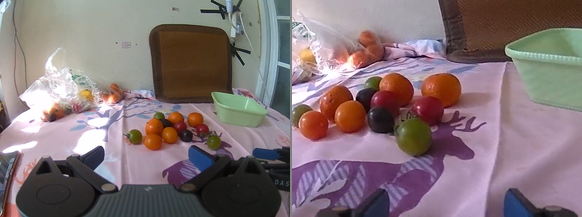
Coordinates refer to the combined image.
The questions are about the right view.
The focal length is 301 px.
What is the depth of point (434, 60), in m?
0.512
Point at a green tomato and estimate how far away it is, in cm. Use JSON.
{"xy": [414, 136], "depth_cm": 22.1}
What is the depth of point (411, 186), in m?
0.195
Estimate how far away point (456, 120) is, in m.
0.271
